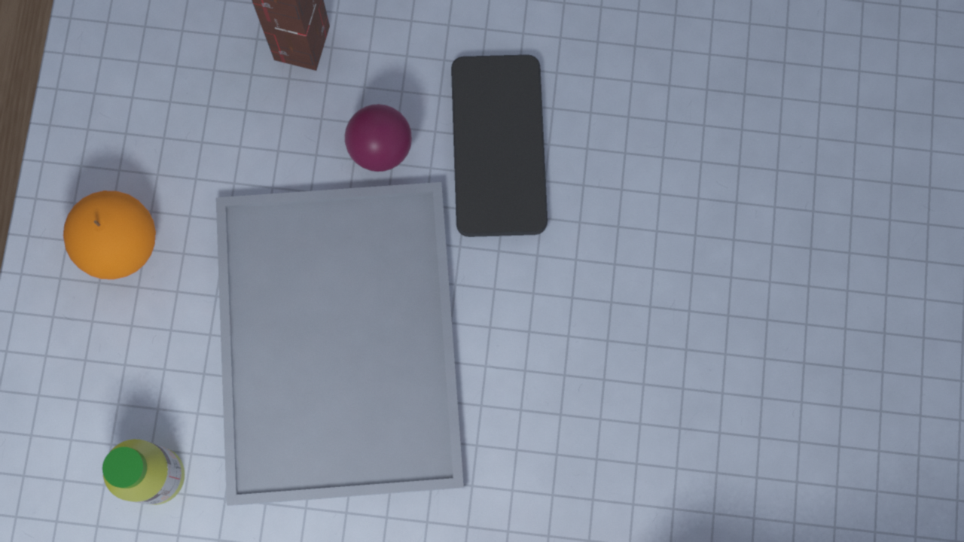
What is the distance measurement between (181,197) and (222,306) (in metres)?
0.10

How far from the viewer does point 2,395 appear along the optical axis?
3.540 ft

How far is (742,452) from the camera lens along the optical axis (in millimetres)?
1079

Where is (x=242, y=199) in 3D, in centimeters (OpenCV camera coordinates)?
(-20.3, -6.0, 110.6)

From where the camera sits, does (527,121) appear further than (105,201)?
Yes

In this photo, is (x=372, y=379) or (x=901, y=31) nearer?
(x=372, y=379)

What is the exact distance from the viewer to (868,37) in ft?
3.80

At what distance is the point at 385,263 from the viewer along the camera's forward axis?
43.50 inches

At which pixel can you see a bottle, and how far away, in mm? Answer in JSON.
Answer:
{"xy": [143, 472], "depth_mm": 964}

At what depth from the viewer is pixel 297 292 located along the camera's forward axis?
109.8 cm

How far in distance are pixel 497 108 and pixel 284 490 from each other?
37.0 centimetres

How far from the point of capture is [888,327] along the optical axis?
110.4 centimetres

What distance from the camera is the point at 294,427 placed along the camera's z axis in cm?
107.4

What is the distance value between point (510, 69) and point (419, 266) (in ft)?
0.63

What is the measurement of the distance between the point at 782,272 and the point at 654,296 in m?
0.11

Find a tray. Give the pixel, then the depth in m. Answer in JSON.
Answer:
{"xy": [337, 344], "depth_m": 1.090}

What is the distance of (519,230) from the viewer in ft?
3.63

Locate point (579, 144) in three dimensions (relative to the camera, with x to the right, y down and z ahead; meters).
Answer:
(0.084, -0.109, 1.133)
